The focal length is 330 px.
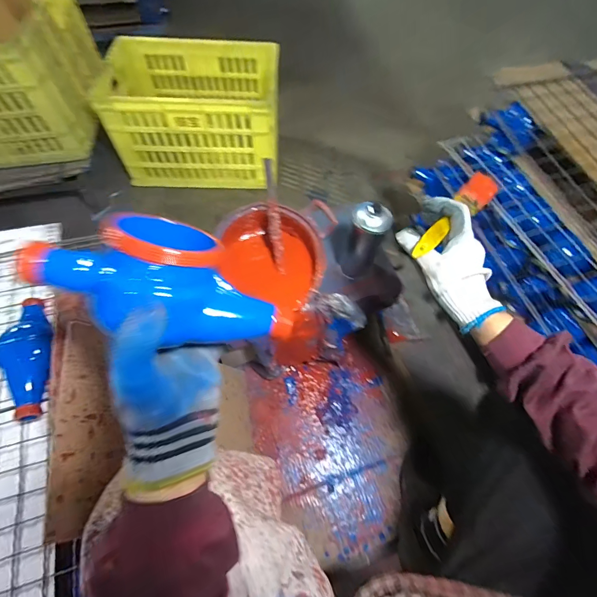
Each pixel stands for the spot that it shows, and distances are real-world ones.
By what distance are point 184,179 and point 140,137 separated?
183 millimetres

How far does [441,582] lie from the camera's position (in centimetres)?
39.7

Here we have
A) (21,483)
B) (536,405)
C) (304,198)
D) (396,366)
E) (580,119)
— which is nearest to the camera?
(536,405)

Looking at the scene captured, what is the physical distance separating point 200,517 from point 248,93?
133.3cm

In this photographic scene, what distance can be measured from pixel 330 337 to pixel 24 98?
0.99m

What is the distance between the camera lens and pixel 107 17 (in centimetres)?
138.5

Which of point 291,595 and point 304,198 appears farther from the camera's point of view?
point 304,198

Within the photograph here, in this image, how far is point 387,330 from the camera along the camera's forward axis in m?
0.91

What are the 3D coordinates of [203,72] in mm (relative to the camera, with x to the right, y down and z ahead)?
(-333, -794, 1173)

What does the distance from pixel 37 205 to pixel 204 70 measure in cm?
71.7

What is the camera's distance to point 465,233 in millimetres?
398

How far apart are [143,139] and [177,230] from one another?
968 mm

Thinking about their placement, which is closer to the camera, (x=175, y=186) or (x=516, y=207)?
(x=516, y=207)

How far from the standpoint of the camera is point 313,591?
0.37m

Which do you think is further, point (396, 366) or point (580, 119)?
point (396, 366)

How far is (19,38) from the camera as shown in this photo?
2.555 feet

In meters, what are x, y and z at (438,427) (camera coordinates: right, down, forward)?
(0.338, 0.311, 0.802)

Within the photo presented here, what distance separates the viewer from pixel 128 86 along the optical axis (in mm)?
1178

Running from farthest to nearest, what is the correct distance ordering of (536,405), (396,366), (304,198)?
(304,198) > (396,366) > (536,405)

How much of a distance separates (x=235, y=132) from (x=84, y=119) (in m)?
0.47

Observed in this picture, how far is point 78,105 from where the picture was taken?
100.7 cm

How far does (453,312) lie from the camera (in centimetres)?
39.5

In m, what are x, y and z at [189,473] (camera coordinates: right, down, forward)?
(-0.081, 0.130, 0.247)
